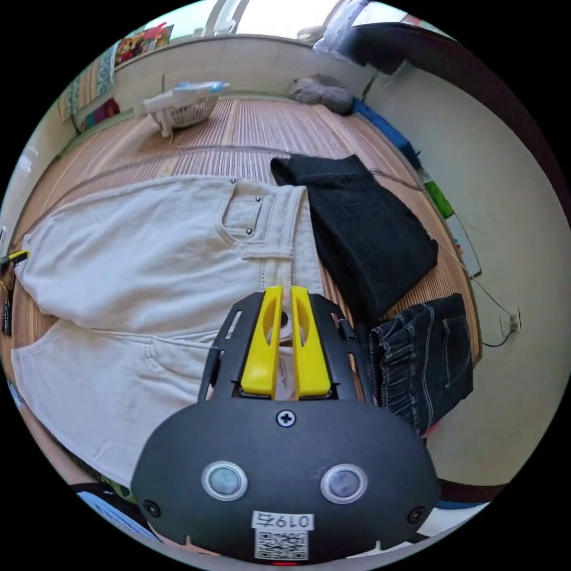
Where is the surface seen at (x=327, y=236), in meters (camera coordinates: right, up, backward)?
(0.083, 0.106, -0.314)

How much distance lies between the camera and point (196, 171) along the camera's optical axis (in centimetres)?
34.3

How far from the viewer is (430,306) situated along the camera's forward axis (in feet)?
1.035

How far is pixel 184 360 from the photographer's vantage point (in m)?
0.201

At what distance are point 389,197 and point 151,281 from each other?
659mm

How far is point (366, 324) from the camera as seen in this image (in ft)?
0.940

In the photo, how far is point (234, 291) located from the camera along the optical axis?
24.9cm

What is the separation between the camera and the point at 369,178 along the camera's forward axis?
1.383 feet

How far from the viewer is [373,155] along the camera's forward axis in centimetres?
60.1

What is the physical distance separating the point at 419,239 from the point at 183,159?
750mm

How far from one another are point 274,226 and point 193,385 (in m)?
0.290

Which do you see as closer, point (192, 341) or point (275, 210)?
point (192, 341)

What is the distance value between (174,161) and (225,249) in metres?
0.398

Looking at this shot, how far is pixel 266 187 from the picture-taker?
31.4cm

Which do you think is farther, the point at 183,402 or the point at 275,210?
the point at 275,210

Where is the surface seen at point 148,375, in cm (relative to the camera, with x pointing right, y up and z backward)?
(-21.0, -13.0, -18.6)

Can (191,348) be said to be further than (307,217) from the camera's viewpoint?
No

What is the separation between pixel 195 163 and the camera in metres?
0.353

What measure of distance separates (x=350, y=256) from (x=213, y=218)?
10.17 inches

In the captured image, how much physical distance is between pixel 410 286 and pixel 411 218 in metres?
0.274

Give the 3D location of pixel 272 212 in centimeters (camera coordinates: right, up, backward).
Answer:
(-2.4, 15.0, -30.0)
